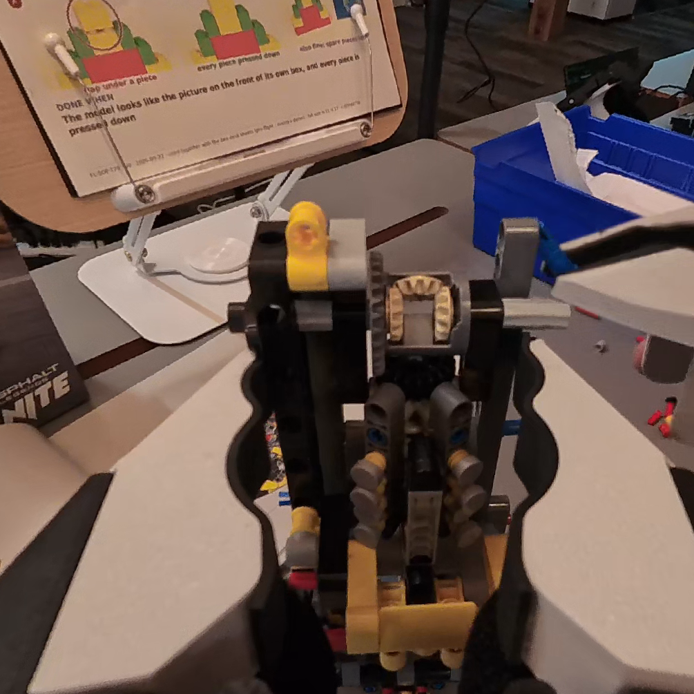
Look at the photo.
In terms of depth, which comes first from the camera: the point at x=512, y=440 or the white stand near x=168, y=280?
The point at x=512, y=440
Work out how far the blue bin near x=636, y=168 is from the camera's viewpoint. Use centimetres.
About 61.7 centimetres
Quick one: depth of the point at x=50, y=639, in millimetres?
About 66 millimetres
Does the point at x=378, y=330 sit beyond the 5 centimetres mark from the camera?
Yep
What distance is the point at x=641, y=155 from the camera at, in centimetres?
About 60.6 centimetres
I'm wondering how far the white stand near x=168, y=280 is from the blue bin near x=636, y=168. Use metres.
About 0.516 metres
